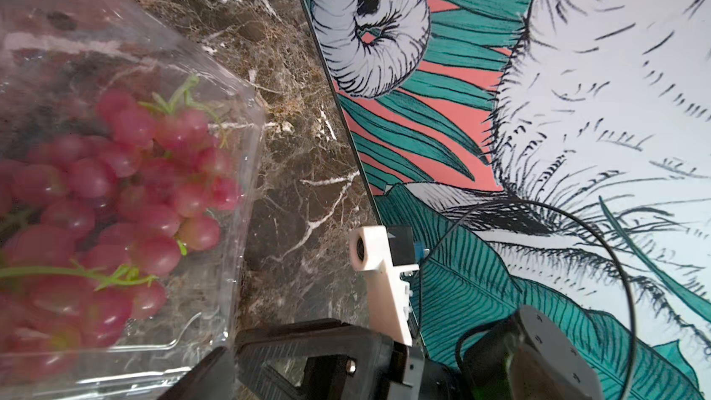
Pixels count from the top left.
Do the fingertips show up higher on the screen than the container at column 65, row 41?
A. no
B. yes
A

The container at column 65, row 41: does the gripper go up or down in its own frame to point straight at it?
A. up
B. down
A

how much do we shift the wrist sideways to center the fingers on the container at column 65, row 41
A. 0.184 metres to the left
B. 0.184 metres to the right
A

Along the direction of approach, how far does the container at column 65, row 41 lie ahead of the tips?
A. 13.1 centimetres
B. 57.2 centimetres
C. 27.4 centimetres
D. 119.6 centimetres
A

